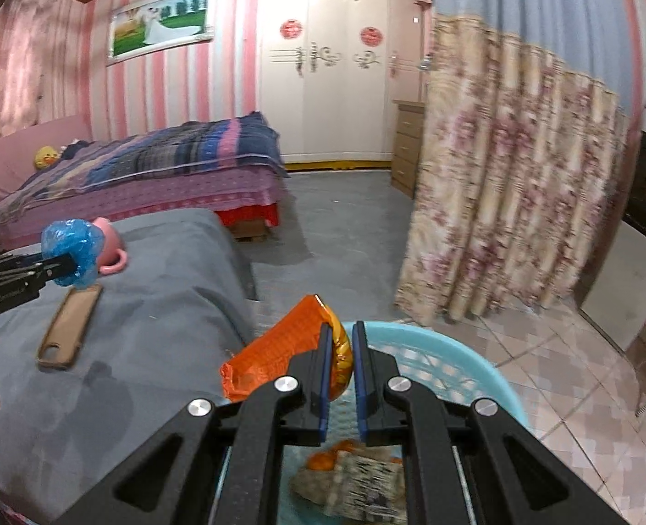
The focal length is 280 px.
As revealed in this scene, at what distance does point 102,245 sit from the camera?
344 mm

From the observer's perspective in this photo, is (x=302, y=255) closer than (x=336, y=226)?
Yes

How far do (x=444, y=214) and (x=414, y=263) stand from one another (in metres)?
0.188

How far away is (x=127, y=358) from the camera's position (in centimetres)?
23.2

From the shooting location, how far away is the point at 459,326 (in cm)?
93.0

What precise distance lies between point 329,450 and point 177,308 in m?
0.279

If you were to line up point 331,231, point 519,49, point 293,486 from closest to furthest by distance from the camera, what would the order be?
point 293,486 < point 519,49 < point 331,231

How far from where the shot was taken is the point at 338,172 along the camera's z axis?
2.564m

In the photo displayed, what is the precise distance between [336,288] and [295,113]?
1.872 metres

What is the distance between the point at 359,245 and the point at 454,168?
861 mm

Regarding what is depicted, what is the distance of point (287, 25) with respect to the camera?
1.815 meters

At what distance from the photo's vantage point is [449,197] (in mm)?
641

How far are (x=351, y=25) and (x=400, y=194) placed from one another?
169.0cm

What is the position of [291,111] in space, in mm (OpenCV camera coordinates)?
(-296, -1351, 2269)

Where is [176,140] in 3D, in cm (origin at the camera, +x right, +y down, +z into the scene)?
(-78.5, -63.1, 124.9)

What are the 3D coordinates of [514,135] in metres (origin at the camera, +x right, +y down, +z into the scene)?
(0.495, -0.331, 0.559)

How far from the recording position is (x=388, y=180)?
2406mm

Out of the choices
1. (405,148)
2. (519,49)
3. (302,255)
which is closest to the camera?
(519,49)

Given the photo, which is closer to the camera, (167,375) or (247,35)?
(167,375)

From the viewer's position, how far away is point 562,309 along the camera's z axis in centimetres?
94.1

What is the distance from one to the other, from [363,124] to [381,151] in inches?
13.72

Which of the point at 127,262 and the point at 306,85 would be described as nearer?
the point at 127,262

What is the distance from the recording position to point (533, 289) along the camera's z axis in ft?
2.839
